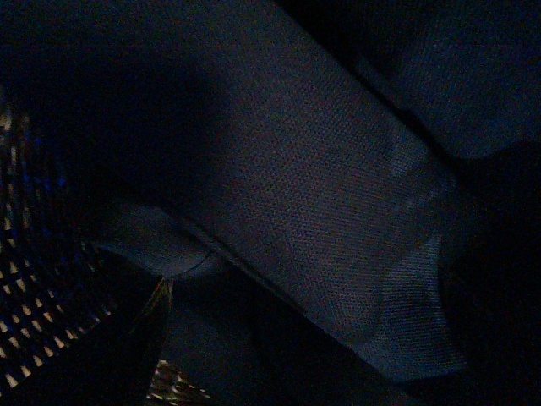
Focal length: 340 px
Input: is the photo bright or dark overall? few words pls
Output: Very dark overall
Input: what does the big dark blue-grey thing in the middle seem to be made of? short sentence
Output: It seems to be made of a finely textured fabric or mesh.
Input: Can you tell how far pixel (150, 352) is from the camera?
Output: 88mm
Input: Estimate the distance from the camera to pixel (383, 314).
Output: 88mm
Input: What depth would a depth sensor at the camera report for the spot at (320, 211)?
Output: 74mm
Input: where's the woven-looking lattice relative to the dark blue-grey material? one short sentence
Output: The lattice is to the left of the dark blue-grey material.
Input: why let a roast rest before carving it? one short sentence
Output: Resting helps the meat hold onto its juices when it's cut.
